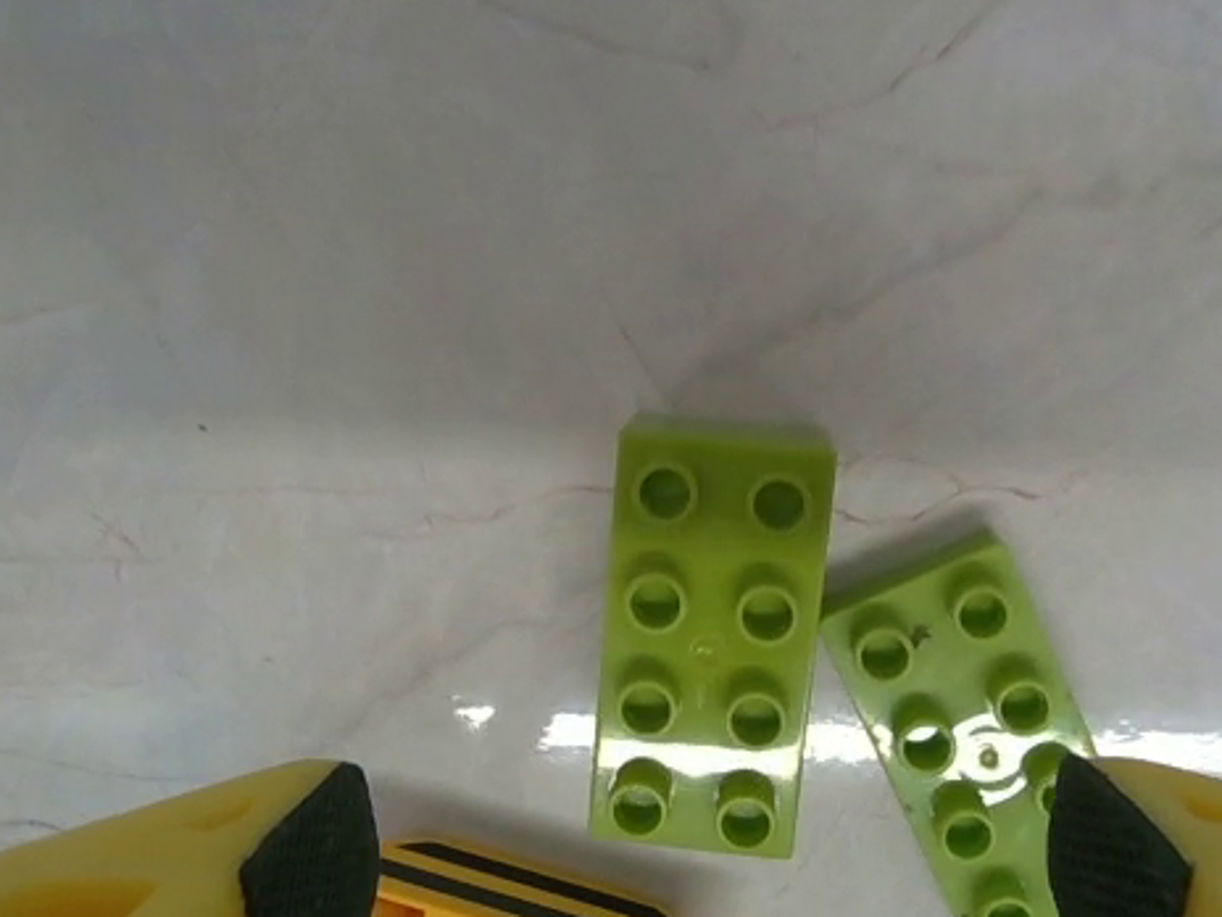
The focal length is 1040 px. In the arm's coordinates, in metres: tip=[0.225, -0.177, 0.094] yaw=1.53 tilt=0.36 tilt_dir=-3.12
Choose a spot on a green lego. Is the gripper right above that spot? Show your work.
Green lego: at (722, 509)
Where the gripper would land: (718, 625)
Gap right in the picture ≈ 0.000 m
Gap up in the picture ≈ 0.017 m
Picture right, in the arm's axes = (cos(yaw), sin(yaw)) = (cos(1.53), sin(1.53)) = (0.041, 0.999)
Picture up, in the arm's axes = (-sin(yaw), cos(yaw)) = (-0.999, 0.041)
Move = gap right · picture right + gap up · picture up = 0.000 · (0.041, 0.999) + 0.017 · (-0.999, 0.041) = (-0.017, 0.001) m
Target = tip + move = (0.225, -0.177) + (-0.017, 0.001) = (0.208, -0.176) m
Distance to move = √((-0.017)² + 0.001²) = 0.017 m
Lined up (within 0.02 m)? 0.017 < 0.02, so yes
